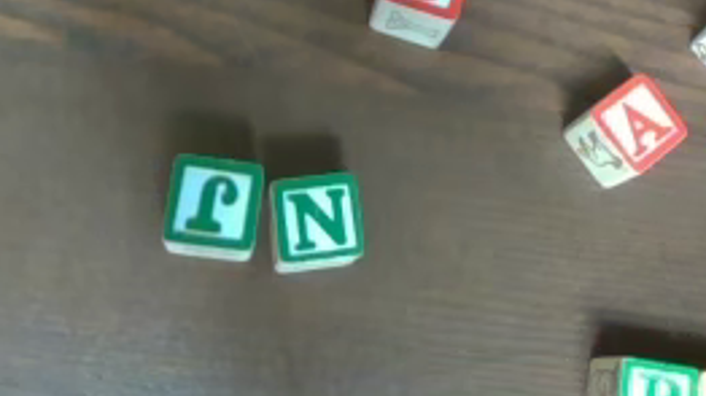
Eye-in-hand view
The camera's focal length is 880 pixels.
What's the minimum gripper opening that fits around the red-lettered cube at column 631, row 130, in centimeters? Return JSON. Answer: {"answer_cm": 3.8}
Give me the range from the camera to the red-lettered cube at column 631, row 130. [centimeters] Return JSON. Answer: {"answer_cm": 33.2}
